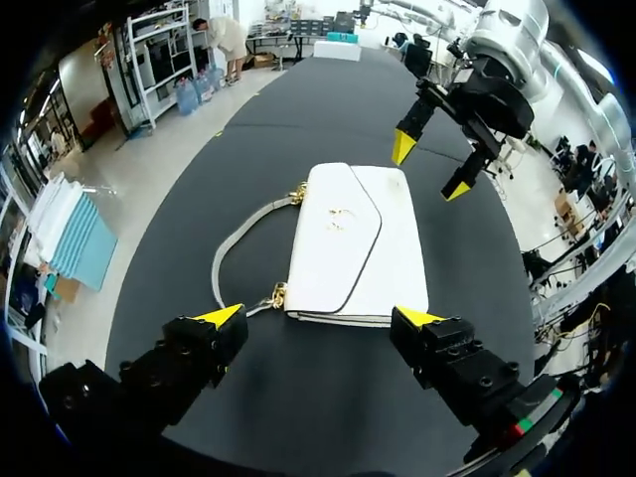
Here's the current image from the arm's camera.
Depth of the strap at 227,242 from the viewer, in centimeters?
Maybe 26.3 centimeters.
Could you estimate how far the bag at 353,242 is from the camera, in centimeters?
Around 21.5 centimeters.
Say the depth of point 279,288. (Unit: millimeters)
The camera is 238 millimeters from point 279,288.
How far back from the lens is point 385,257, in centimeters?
Roughly 20.6 centimeters from the viewpoint.
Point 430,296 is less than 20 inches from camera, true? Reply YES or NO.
YES
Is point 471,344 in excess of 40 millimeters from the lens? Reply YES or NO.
YES
